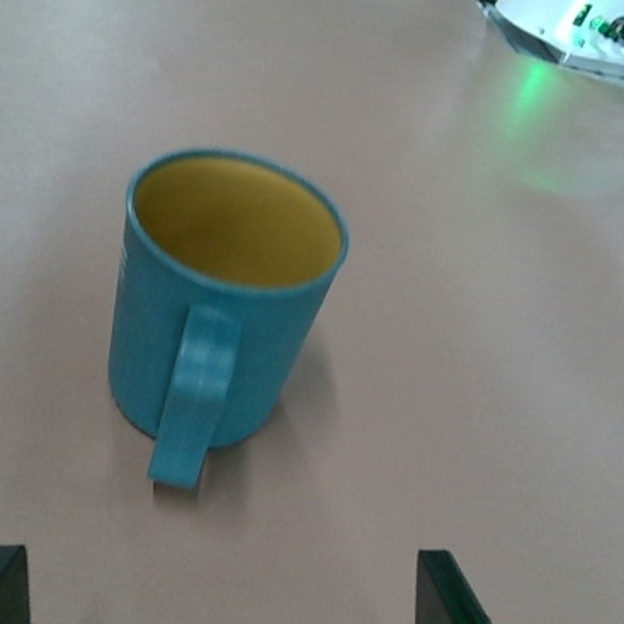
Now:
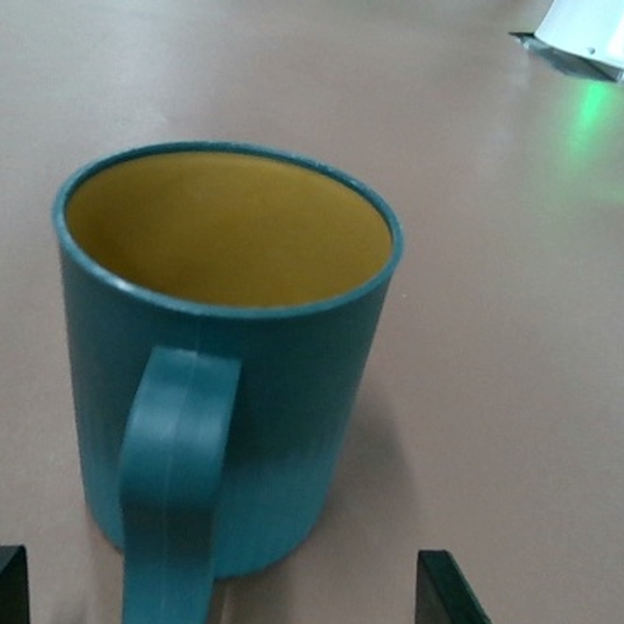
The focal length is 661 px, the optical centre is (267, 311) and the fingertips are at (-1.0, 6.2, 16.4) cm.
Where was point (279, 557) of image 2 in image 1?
[242, 438]
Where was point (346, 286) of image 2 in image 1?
[308, 275]
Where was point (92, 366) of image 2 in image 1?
[140, 310]
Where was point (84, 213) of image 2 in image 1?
[139, 199]
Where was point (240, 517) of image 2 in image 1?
[223, 412]
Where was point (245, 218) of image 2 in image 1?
[240, 206]
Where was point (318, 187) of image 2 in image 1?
[294, 194]
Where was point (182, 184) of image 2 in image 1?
[200, 178]
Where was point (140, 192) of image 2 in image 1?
[173, 183]
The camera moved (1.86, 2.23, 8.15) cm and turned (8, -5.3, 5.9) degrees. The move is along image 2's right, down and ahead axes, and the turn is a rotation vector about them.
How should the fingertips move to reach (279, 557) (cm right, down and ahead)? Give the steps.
In image 1: (242, 438)
Lens distortion: small
Without the rotation = (242, 438) rotated by (-8, 5.3, -5.9) degrees = (322, 536)
Disparity in x = 322 - 279 = 43 px
Pixels from centre = 322 - 267 = 55 px
Depth = (focal length * move right - pixels from centre * move ahead) / disparity = (661 * 1.86 - 55 * 8.15) / 43 = (1229.46 - 448.25) / 43 = 781.21 / 43 = 18.2 cm
Right of the camera = (x - centre x) * depth / focal length = (279 - 267) * 18.2 / 661 = 0.3 cm
Down from the camera = (y - centre y) * depth / focal length = (557 - 311) * 18.2 / 661 = 6.8 cm
From the fingertips = (right, down, depth) - fingertips = (0.3, 6.8, 18.2) - (-1.0, 6.2, 16.4) = (1.3, 0.6, 1.8) cm
Between the fingers? no
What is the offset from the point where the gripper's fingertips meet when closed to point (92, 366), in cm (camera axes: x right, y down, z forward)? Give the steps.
In image 1: (140, 310)
Lens distortion: small
Without the rotation = (140, 310) rotated by (-8, 5.3, -5.9) degrees = (207, 412)
Disparity in x = 207 - 92 = 115 px
Pixels from centre = 207 - 267 = -60 px
Depth = (focal length * move right - pixels from centre * move ahead) / disparity = (661 * 1.86 - (-60) * 8.15) / 115 = (1229.46 - (-489)) / 115 = 1718.46 / 115 = 14.9 cm
Right of the camera = (x - centre x) * depth / focal length = (92 - 267) * 14.9 / 661 = -3.9 cm
Down from the camera = (y - centre y) * depth / focal length = (366 - 311) * 14.9 / 661 = 1.2 cm
From the fingertips = (right, down, depth) - fingertips = (-3.9, 1.2, 14.9) - (-1.0, 6.2, 16.4) = (-2.9, -5.0, -1.5) cm
Between the fingers? no
